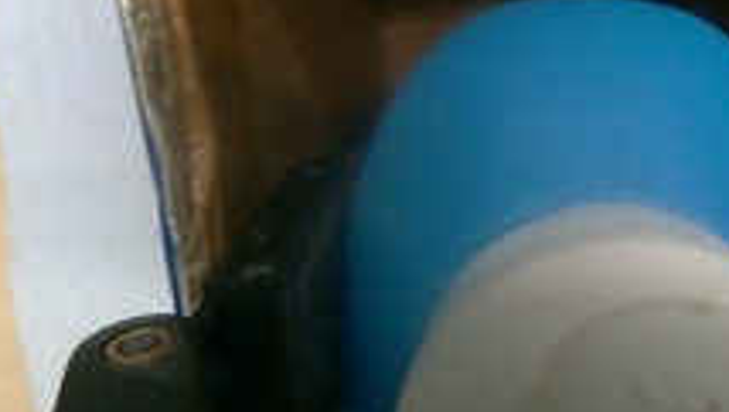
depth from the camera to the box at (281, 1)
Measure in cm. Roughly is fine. About 13 cm
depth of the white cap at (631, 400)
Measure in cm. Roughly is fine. About 5 cm
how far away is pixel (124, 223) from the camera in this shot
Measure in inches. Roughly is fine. About 11 in
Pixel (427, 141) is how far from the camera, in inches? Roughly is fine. About 3 in
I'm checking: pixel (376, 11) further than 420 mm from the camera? No
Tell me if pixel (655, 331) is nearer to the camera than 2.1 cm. No
